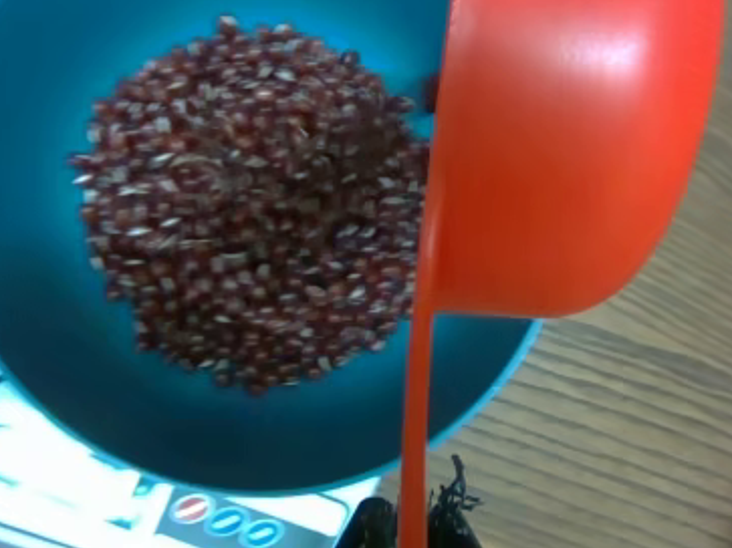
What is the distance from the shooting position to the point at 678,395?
29.7 cm

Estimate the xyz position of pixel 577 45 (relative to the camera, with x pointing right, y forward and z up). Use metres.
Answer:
(0.028, 0.084, 0.030)

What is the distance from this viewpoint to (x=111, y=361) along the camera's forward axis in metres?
0.206

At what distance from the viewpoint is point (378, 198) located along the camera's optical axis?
231 mm

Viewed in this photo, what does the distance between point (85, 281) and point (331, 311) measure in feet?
0.257

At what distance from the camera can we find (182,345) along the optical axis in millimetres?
221

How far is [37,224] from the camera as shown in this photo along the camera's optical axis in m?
0.203

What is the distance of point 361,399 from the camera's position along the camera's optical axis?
0.219m

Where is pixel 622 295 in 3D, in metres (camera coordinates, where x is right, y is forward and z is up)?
(0.119, 0.293, -0.010)

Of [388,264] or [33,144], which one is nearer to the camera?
[33,144]

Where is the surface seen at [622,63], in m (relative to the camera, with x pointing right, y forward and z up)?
(0.034, 0.084, 0.028)

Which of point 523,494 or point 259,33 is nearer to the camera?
point 259,33

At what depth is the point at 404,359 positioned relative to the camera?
228 millimetres

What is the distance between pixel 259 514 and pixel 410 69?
17.6 cm

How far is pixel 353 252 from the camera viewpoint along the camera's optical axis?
22.9 cm

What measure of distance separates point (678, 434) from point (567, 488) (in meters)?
0.061

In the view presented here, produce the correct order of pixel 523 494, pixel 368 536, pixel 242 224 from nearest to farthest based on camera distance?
pixel 368 536 → pixel 242 224 → pixel 523 494

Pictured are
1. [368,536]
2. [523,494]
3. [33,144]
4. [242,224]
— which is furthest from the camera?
[523,494]

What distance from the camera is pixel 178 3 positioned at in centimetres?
21.2

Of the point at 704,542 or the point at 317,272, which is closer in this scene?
the point at 317,272

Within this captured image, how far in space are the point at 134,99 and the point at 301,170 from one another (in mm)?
58

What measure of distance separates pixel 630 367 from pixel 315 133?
0.180 metres

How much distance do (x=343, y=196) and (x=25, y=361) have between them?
10.8 centimetres
